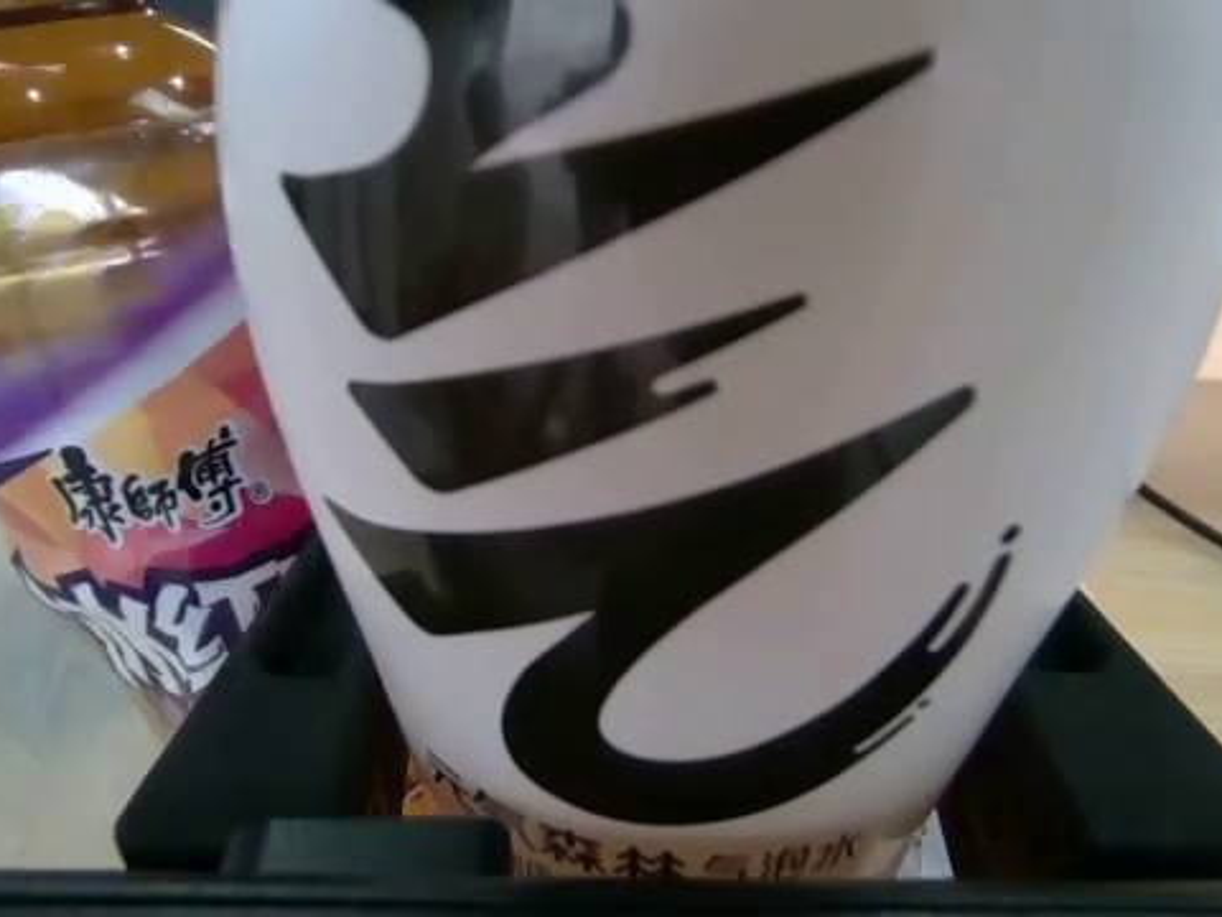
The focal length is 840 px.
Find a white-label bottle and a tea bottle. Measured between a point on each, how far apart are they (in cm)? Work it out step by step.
White-label bottle: at (749, 383), depth: about 5.0 cm
Tea bottle: at (62, 383), depth: about 9.0 cm
Difference in the image plane: about 6.7 cm
Depth difference = 9.0 - 5.0 = 4.0 cm
Total distance = sqrt(difference in the image plane^2 + depth difference^2) = sqrt(6.7^2 + 4.0^2) = 7.8 cm
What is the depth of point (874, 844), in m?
0.08
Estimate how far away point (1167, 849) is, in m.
0.06
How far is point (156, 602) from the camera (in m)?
0.10
